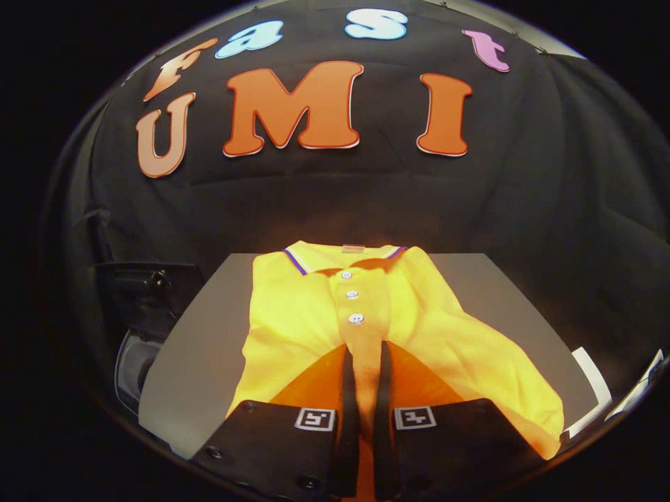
Is the point at column 553, row 183 more than 0.38 m from where the picture was taken? (Y/N)
=> Y
The point at column 507, row 112 and the point at column 453, row 169: distance?
=> Approx. 0.384 m
how much further back is the point at column 207, row 209 compared to the point at column 305, row 125
=> Approx. 0.126 m
Tell me if the point at column 453, row 169 is nearer to the camera than 1 m. (Y/N)
=> Y
Checking: how far is the point at column 412, row 157 from my camera right now?
=> Approx. 0.605 m
